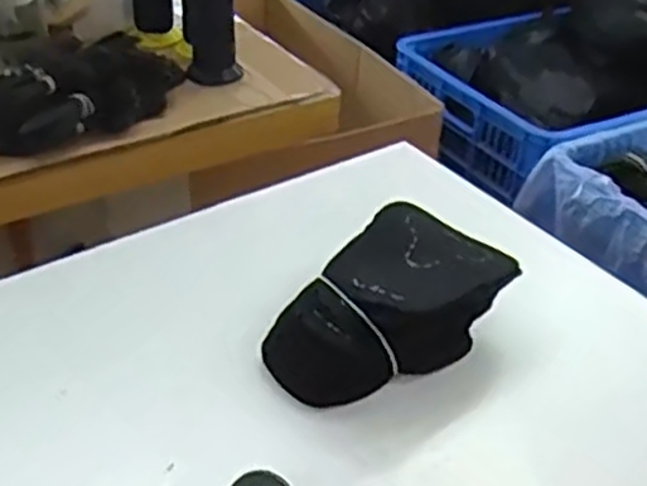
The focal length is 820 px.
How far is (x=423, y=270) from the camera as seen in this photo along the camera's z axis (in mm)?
554

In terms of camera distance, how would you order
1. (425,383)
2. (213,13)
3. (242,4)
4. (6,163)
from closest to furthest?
1. (425,383)
2. (6,163)
3. (213,13)
4. (242,4)

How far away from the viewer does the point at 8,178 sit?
70.4cm

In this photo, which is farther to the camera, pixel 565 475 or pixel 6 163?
pixel 6 163

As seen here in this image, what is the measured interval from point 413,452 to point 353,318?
0.090 m

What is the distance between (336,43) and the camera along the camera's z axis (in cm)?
146.1

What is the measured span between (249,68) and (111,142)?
0.197 m

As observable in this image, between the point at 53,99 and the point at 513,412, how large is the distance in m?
0.468

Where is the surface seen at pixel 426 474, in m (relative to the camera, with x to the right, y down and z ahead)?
(0.062, 0.140, 0.504)

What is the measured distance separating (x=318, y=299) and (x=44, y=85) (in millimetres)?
346

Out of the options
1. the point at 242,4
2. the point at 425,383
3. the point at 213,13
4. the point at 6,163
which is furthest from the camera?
the point at 242,4

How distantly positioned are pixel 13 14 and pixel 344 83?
773 mm

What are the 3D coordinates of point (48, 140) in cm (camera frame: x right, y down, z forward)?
(-24.4, -9.1, 71.7)

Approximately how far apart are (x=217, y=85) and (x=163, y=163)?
12.7cm

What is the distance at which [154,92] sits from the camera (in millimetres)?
770

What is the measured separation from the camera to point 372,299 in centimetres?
51.2

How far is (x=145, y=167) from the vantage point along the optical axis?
0.770 m

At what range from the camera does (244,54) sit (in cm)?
87.3

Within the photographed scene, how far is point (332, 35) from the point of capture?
1.454m

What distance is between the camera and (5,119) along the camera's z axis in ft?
2.372

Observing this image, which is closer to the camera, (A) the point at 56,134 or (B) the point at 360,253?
(B) the point at 360,253

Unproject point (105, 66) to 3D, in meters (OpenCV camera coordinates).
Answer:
(-0.196, -0.159, 0.728)

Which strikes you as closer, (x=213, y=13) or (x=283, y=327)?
(x=283, y=327)
